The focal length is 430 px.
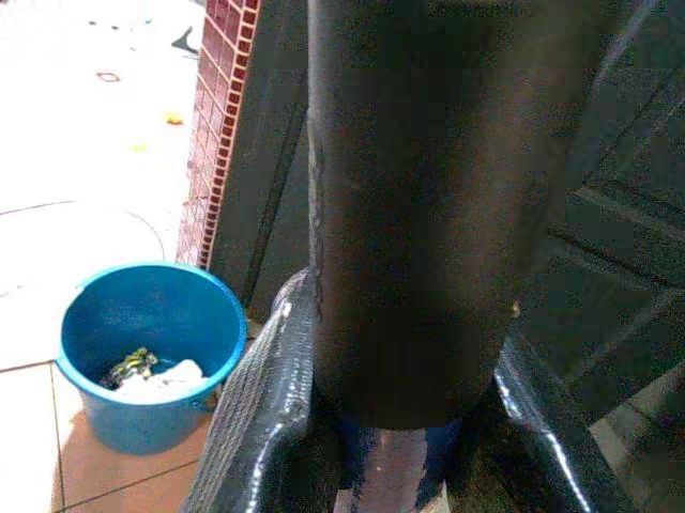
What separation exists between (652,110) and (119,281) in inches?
32.86

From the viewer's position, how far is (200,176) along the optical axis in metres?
0.824

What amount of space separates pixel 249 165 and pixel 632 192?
1.983 ft

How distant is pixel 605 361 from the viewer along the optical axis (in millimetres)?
853

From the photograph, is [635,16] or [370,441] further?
[635,16]

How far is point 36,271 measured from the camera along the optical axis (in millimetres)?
965

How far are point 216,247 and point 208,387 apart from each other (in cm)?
31.0

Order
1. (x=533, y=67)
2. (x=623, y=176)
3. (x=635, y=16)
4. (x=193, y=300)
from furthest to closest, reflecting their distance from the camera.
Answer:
(x=193, y=300) → (x=623, y=176) → (x=635, y=16) → (x=533, y=67)

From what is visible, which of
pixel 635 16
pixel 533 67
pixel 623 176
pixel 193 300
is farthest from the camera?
pixel 193 300

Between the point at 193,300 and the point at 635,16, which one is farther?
the point at 193,300

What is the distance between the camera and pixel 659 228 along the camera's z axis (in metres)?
0.662

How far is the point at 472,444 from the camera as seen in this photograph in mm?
62

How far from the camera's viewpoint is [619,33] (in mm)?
532

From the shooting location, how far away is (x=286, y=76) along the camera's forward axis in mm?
668

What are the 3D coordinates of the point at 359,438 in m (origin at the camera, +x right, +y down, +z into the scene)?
(0.002, 0.027, 0.062)

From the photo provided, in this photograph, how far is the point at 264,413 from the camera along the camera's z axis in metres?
0.055

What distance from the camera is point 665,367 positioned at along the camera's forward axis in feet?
2.695

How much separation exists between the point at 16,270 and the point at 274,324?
1127 mm

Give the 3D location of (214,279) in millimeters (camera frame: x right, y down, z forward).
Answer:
(-226, 54, 766)

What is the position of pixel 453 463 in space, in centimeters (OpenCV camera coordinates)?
(1.7, 3.3, 6.7)

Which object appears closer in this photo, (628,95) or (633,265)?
(628,95)

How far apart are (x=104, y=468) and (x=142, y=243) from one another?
22.27 inches

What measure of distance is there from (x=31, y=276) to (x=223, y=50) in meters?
0.685
